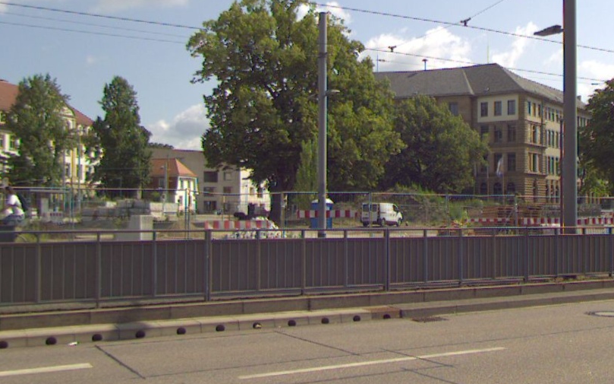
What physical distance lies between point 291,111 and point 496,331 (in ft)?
201

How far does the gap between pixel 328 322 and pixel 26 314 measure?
12.0ft

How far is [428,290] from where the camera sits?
11762 millimetres

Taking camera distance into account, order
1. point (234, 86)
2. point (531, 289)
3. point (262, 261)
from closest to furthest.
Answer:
point (262, 261), point (531, 289), point (234, 86)

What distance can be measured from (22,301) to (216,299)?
2.39m

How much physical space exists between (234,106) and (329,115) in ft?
28.3

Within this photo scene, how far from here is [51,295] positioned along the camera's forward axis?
965 centimetres

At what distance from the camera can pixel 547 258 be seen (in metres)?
13.1

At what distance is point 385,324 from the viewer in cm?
950

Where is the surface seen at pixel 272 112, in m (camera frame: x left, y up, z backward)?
(2.80, 6.54, -64.69)

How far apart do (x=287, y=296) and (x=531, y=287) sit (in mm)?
4574

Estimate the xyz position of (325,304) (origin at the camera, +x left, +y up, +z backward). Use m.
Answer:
(-0.28, -1.54, -10.72)

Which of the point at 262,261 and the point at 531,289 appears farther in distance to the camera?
the point at 531,289

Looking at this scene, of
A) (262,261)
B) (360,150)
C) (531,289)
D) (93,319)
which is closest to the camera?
(93,319)

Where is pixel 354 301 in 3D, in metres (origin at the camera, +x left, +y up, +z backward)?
(-0.73, -1.56, -11.17)

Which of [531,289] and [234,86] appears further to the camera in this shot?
[234,86]

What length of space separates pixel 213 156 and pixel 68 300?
5895 cm

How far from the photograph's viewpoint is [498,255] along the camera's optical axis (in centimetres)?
1255

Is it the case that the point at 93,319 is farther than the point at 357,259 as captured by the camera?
No

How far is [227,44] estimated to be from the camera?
2639 inches

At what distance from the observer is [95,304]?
9661mm

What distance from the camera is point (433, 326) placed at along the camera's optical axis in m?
9.35

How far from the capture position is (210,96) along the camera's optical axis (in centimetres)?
6879
